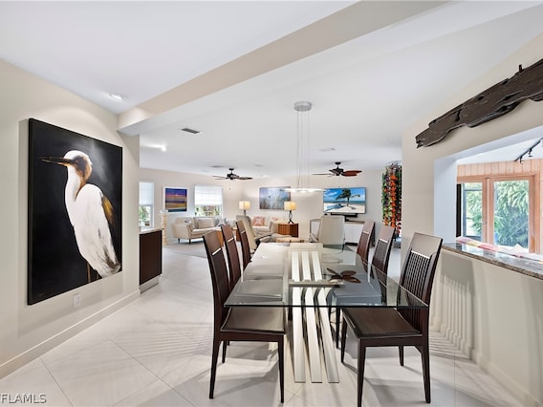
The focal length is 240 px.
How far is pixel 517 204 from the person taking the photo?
4270 mm

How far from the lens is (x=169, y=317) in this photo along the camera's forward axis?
2.82 metres

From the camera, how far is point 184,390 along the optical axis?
1719 millimetres

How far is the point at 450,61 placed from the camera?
168 centimetres

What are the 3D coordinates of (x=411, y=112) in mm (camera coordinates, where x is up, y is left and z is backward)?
(1021, -1572, -2621)

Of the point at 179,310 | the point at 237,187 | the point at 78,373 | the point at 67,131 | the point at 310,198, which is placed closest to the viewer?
the point at 78,373

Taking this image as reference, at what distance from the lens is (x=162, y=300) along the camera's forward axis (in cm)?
332

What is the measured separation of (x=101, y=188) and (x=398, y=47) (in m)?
2.95

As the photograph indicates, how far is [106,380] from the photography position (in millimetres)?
1830

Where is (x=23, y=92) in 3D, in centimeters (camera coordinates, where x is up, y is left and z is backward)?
(88, 194, -201)

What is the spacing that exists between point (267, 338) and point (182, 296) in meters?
2.25

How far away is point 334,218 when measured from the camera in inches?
188

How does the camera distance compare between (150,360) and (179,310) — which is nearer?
(150,360)

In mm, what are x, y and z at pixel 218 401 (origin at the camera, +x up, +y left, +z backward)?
(-1294, 340, -1601)

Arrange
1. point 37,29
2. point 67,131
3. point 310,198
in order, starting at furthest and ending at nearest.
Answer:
point 310,198 → point 67,131 → point 37,29

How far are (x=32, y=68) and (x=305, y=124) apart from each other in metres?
2.60

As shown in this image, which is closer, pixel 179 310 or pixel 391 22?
pixel 391 22

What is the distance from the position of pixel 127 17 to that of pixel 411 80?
205cm

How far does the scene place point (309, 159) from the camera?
5576mm

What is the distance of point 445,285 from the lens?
90.6 inches

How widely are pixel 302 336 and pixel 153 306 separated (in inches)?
78.8

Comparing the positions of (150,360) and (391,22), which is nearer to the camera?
(391,22)

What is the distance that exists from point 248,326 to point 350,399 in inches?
32.5
